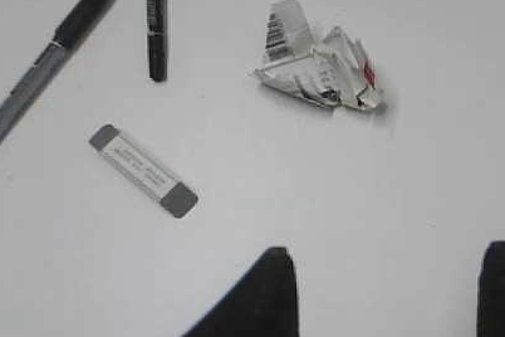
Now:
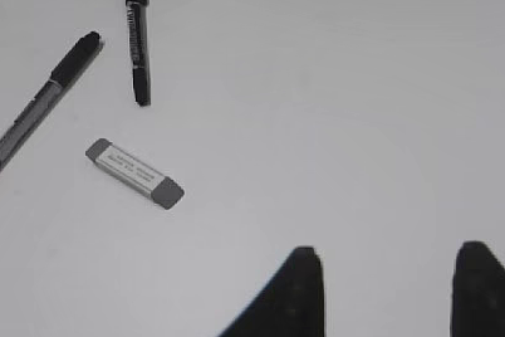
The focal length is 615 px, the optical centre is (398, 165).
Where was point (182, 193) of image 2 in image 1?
[196, 199]
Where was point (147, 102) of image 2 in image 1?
[163, 78]
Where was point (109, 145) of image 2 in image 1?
[117, 134]
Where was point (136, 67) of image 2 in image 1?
[152, 33]
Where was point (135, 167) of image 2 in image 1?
[144, 167]
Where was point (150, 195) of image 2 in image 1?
[159, 202]
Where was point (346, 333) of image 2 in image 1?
out of view
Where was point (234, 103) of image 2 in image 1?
[262, 89]
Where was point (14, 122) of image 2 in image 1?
[11, 94]
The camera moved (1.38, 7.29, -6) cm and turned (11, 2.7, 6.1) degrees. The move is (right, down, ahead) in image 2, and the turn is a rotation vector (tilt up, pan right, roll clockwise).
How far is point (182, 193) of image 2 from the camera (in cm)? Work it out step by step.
In image 1: (196, 199)
Lens distortion: small
Without the rotation = (196, 199) rotated by (-11, -2.7, -6.1) degrees = (167, 346)
Disparity in y = 346 - 193 = 153 px
Pixels from centre = 346 - 165 = 181 px
Depth = (focal length × move down - pixels from centre × move ahead) / disparity = (615 × 7.29 - 181 × (-6)) / 153 = (4483.35 - (-1086)) / 153 = 5569.35 / 153 = 36.4 cm
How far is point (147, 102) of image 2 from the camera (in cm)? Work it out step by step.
In image 1: (163, 78)
Lens distortion: small
Without the rotation = (163, 78) rotated by (-11, -2.7, -6.1) degrees = (129, 223)
Disparity in y = 223 - 102 = 121 px
Pixels from centre = 223 - 165 = 58 px
Depth = (focal length × move down - pixels from centre × move ahead) / disparity = (615 × 7.29 - 58 × (-6)) / 121 = (4483.35 - (-348)) / 121 = 4831.35 / 121 = 39.9 cm
